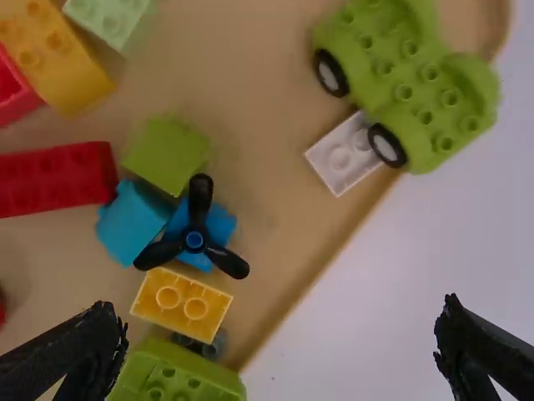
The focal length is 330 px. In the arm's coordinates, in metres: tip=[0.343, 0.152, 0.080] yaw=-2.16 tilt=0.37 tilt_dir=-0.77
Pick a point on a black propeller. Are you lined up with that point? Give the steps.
Black propeller: pixel (193, 241)
Where the gripper would land: (263, 244)
Error right in the image ≈ -0.036 m
Error up in the image ≈ 0.009 m
Image right, in the arm's axes = (cos(yaw), sin(yaw)) = (cos(-2.16), sin(-2.16)) = (-0.556, -0.831)
Image up, in the arm's axes = (-sin(yaw), cos(yaw)) = (0.831, -0.556)
Move = error right × image right + error up × image up = -0.036 × (-0.556, -0.831) + 0.009 × (0.831, -0.556) = (0.027, 0.025) m
New position = tip + move = (0.343, 0.152) + (0.027, 0.025) = (0.370, 0.177) m
Distance to move = √(0.027² + 0.025²) = 0.037 m
Lined up (within 0.02 m)? 0.037 ≥ 0.02, so no
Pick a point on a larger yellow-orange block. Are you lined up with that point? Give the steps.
Larger yellow-orange block: pixel (54, 54)
Where the gripper would land: (263, 244)
Error right in the image ≈ -0.100 m
Error up in the image ≈ 0.101 m
Image right, in the arm's axes = (cos(yaw), sin(yaw)) = (cos(-2.16), sin(-2.16)) = (-0.556, -0.831)
Image up, in the arm's axes = (-sin(yaw), cos(yaw)) = (0.831, -0.556)
Move = error right × image right + error up × image up = -0.100 × (-0.556, -0.831) + 0.101 × (0.831, -0.556) = (0.140, 0.027) m
New position = tip + move = (0.343, 0.152) + (0.140, 0.027) = (0.483, 0.179) m
Distance to move = √(0.140² + 0.027²) = 0.143 m
Lined up (within 0.02 m)? 0.143 ≥ 0.02, so no
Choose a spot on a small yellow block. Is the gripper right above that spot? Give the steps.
Small yellow block: pixel (182, 303)
Where the gripper would land: (263, 244)
Error right in the image ≈ -0.045 m
Error up in the image ≈ -0.028 m
Image right, in the arm's axes = (cos(yaw), sin(yaw)) = (cos(-2.16), sin(-2.16)) = (-0.556, -0.831)
Image up, in the arm's axes = (-sin(yaw), cos(yaw)) = (0.831, -0.556)
Move = error right × image right + error up × image up = -0.045 × (-0.556, -0.831) + (-0.028) × (0.831, -0.556) = (0.002, 0.053) m
New position = tip + move = (0.343, 0.152) + (0.002, 0.053) = (0.345, 0.205) m
Distance to move = √(0.002² + 0.053²) = 0.053 m
Lined up (within 0.02 m)? 0.053 ≥ 0.02, so no
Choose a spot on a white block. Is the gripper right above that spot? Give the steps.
White block: pixel (342, 155)
Where the gripper would land: (263, 244)
Error right in the image ≈ 0.045 m
Error up in the image ≈ 0.053 m
Image right, in the arm's axes = (cos(yaw), sin(yaw)) = (cos(-2.16), sin(-2.16)) = (-0.556, -0.831)
Image up, in the arm's axes = (-sin(yaw), cos(yaw)) = (0.831, -0.556)
Move = error right × image right + error up × image up = 0.045 × (-0.556, -0.831) + 0.053 × (0.831, -0.556) = (0.019, -0.067) m
New position = tip + move = (0.343, 0.152) + (0.019, -0.067) = (0.362, 0.085) m
Distance to move = √(0.019² + (-0.067)²) = 0.070 m
Lined up (within 0.02 m)? 0.070 ≥ 0.02, so no
